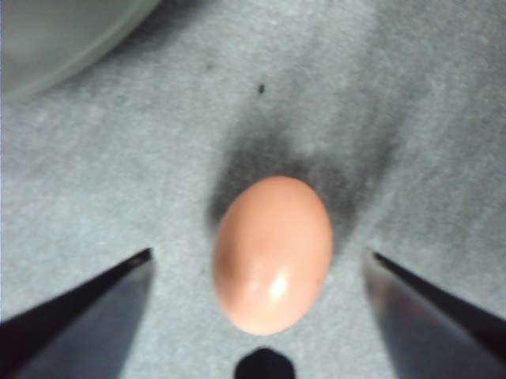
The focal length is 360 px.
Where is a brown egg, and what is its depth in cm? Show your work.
Location: (273, 248)
Opposite edges: (259, 334), (285, 177)
Span in the image = √((285 - 259)² + (334 - 177)²) = 159 px
Actual span ≈ 5.8 cm
Depth = focal length · actual span / span in the image = 360 · 5.8 / 159 = 13.1 cm
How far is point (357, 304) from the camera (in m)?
0.154
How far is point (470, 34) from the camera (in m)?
0.136
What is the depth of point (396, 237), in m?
0.148
